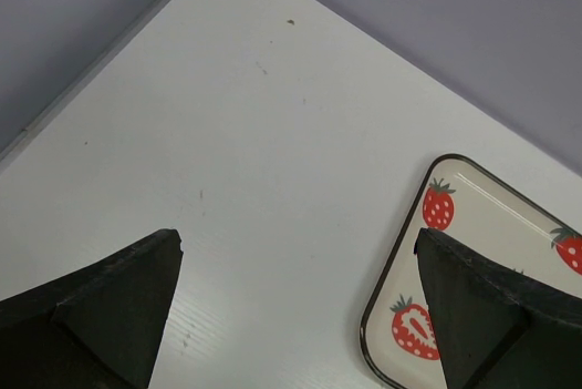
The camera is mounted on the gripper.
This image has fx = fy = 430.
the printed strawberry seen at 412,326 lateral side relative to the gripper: right
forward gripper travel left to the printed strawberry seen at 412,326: 7.9 cm
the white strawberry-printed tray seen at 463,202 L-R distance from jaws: right: 17.4 cm
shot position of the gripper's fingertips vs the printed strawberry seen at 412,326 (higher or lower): higher
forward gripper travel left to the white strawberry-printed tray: 21.5 cm
